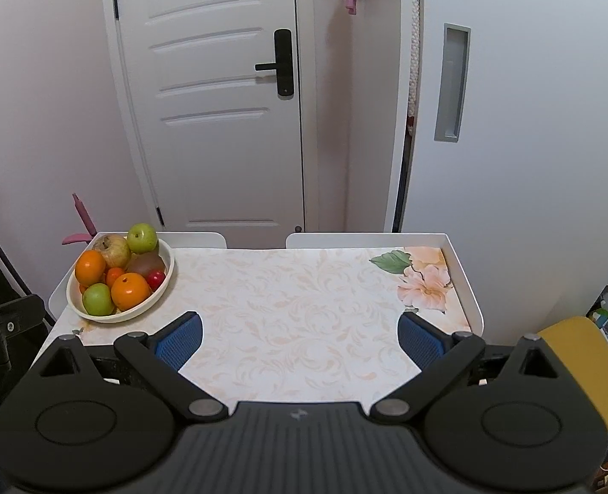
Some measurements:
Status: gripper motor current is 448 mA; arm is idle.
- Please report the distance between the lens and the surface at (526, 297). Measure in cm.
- 73.0 centimetres
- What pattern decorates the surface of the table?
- A floral pattern
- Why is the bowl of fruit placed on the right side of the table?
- It is on the left side.
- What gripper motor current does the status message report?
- 448 mA
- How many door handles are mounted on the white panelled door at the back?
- There is one door handle on the white panelled door.
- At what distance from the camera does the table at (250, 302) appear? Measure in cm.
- 45.0 centimetres
